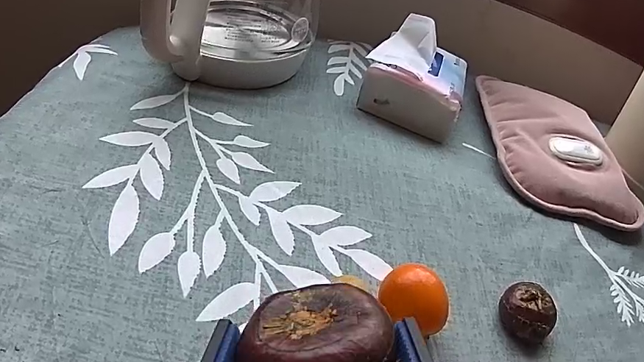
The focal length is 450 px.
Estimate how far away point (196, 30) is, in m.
0.358
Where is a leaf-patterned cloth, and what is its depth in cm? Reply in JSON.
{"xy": [135, 205], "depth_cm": 25.7}
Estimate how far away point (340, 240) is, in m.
0.283
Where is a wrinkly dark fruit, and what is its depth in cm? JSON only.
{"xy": [314, 352], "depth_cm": 9.9}
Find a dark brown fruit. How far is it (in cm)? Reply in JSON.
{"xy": [527, 308], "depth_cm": 24.7}
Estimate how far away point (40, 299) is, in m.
0.196
